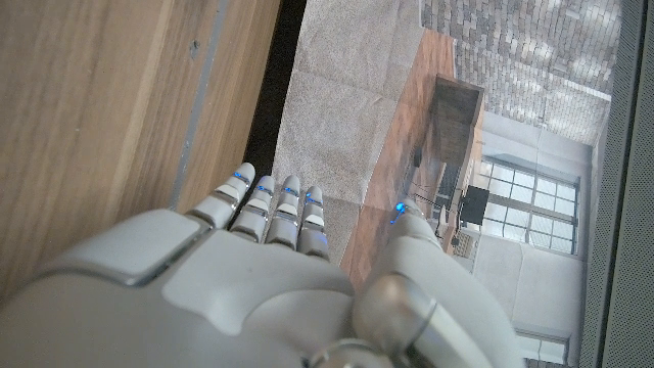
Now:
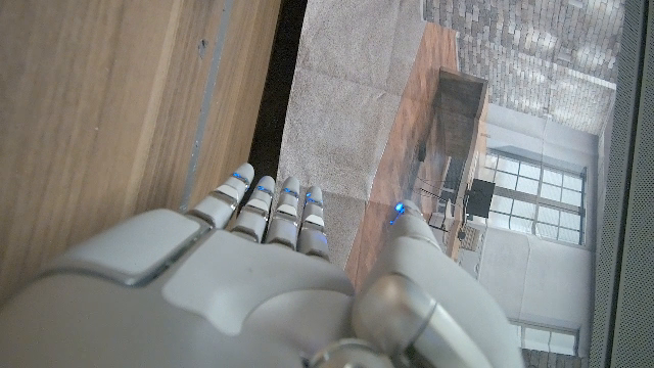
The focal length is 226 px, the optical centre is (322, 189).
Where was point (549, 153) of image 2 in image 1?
[543, 162]
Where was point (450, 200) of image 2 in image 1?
[444, 207]
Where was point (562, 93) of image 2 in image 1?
[557, 103]
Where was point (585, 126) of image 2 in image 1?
[579, 136]
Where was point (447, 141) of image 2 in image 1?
[442, 147]
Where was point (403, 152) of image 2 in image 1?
[398, 157]
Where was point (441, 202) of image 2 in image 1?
[436, 208]
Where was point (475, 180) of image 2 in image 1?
[470, 187]
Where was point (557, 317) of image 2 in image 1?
[548, 326]
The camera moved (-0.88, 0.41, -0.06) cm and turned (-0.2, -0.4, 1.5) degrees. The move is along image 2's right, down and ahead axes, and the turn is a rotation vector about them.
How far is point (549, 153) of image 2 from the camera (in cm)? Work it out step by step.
Same point in image 1: (543, 162)
Lens distortion: small
Corrected for the turn = (543, 162) rotated by (0.2, 0.4, -1.5) degrees = (545, 155)
Disparity in x = 545 - 549 = -4 px, too small to triangulate
Depth ≈ 53.2 cm
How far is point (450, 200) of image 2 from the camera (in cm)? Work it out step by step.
Same point in image 1: (444, 207)
Lens distortion: small
Corrected for the turn = (444, 207) rotated by (0.2, 0.4, -1.5) degrees = (446, 203)
Disparity in x = 446 - 450 = -4 px, too small to triangulate
Depth ≈ 49.7 cm
